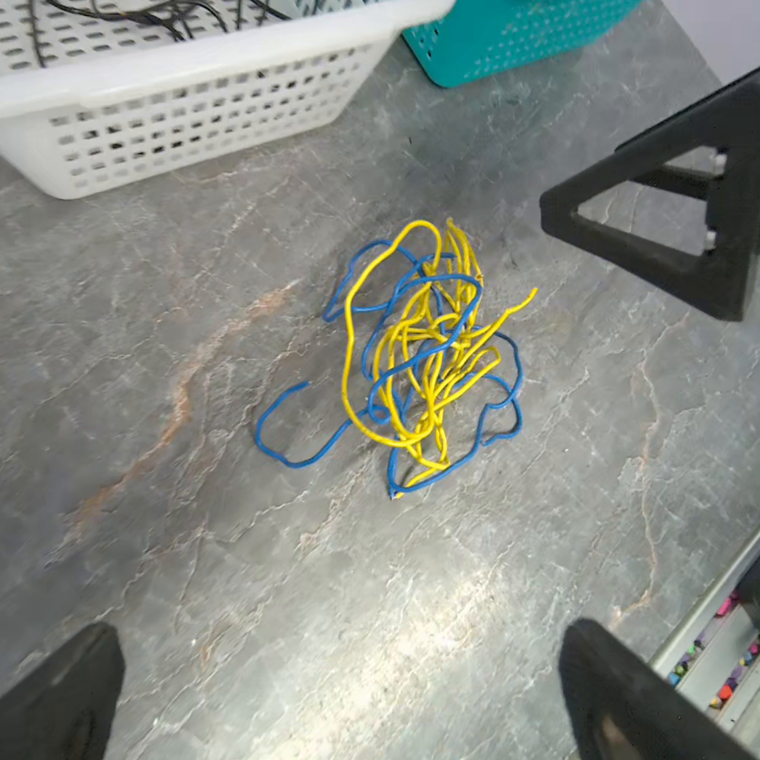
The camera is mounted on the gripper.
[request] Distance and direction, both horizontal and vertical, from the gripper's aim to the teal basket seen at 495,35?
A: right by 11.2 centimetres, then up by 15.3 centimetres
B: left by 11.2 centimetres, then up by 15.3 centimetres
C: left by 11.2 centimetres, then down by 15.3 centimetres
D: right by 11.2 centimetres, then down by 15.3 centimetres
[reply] A: right by 11.2 centimetres, then up by 15.3 centimetres
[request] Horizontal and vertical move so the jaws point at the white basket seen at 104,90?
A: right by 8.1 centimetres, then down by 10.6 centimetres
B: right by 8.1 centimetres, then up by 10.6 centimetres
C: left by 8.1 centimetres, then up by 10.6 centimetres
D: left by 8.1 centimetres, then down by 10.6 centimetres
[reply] C: left by 8.1 centimetres, then up by 10.6 centimetres
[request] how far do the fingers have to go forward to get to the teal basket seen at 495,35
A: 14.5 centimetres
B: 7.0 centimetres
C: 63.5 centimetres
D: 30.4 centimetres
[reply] D: 30.4 centimetres
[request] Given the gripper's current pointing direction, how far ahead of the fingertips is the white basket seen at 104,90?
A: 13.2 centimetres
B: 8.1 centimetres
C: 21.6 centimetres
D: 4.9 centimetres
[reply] A: 13.2 centimetres
